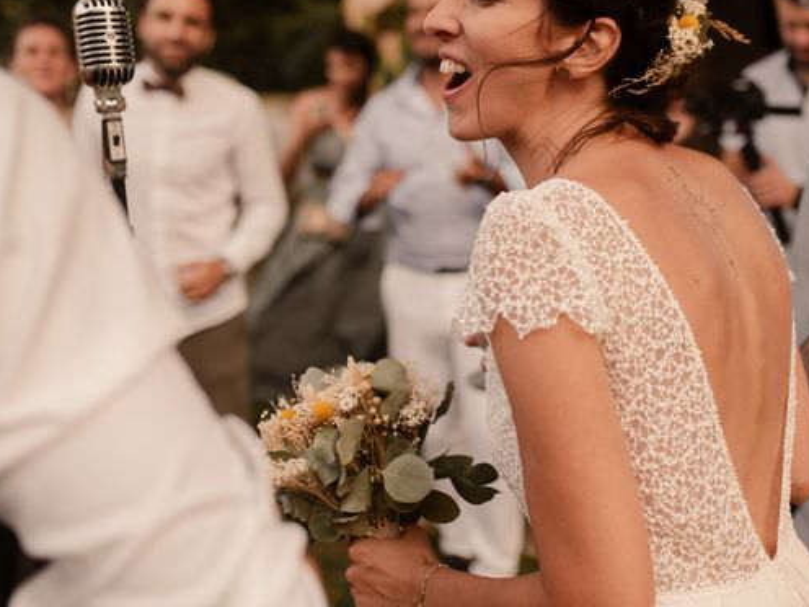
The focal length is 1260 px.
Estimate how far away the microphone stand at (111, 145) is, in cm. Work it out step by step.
Edges: (110, 87), (128, 220)
Physical size ≈ 23.0 cm
Apparent size = √((128 - 110)² + (220 - 87)²) = 134 px
Distance = focal length · physical size / apparent size = 1260 · 23.0 / 134 = 216.3 cm
